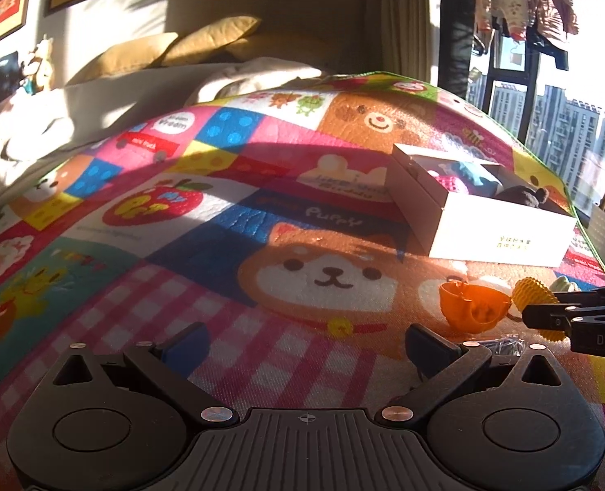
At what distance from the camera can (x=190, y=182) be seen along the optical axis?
0.390 metres

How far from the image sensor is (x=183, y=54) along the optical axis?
950mm

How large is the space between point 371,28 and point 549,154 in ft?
7.196

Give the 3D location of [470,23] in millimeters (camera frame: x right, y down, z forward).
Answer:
(674, -905, 855)

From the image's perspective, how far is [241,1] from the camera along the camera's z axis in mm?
1011

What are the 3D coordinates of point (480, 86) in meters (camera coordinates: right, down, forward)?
(2.020, -1.822, 2.711)

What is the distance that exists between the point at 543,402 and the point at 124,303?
8.84 inches

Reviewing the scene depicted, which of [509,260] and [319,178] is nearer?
[509,260]

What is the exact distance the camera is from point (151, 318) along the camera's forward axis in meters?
0.175

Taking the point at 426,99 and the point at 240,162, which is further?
the point at 426,99

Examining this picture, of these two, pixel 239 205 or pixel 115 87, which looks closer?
pixel 239 205

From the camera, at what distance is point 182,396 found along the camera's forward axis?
0.216ft

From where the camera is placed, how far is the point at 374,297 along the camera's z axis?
0.224m

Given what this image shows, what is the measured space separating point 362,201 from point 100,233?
314 millimetres

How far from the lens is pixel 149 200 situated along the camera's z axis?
0.341 m

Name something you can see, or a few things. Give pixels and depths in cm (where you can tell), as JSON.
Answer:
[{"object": "corn", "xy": [530, 295], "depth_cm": 18.5}, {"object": "crumpled clear wrapper", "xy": [505, 343]}, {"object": "orange toy", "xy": [473, 308], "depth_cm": 18.4}]

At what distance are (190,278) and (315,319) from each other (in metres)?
0.097

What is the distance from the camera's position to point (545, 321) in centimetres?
15.9
